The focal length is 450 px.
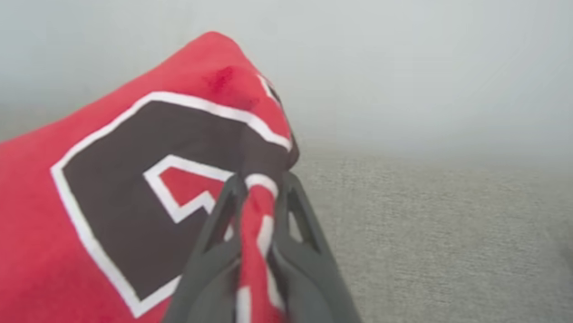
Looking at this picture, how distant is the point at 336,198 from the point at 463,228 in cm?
7.3

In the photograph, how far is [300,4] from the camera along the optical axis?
0.377 m

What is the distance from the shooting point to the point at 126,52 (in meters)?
0.426

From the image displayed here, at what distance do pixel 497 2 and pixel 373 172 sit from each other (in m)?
0.187

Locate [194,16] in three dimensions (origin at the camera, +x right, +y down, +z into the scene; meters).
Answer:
(-0.083, -0.129, 0.396)

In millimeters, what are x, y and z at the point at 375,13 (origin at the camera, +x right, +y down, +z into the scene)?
(73, -124, 374)

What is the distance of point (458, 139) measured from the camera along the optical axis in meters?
0.438

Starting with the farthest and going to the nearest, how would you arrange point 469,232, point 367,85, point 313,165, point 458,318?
point 367,85
point 313,165
point 469,232
point 458,318

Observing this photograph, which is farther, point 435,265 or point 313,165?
point 313,165

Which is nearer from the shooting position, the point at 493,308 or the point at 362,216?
the point at 493,308

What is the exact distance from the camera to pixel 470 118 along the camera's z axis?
0.423 meters

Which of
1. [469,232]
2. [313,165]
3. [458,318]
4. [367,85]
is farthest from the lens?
[367,85]

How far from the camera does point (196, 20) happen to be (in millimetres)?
398

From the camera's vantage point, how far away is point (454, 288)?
0.706 feet

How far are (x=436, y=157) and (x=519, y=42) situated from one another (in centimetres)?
13.2

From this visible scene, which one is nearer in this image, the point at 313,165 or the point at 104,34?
the point at 313,165

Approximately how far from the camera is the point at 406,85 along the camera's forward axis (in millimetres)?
410

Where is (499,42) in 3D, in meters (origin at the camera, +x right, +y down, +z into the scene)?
(0.177, -0.100, 0.376)

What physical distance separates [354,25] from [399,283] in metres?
0.243

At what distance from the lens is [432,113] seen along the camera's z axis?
0.425 m

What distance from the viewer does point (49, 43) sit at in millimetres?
429

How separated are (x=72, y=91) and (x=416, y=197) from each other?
0.370 metres
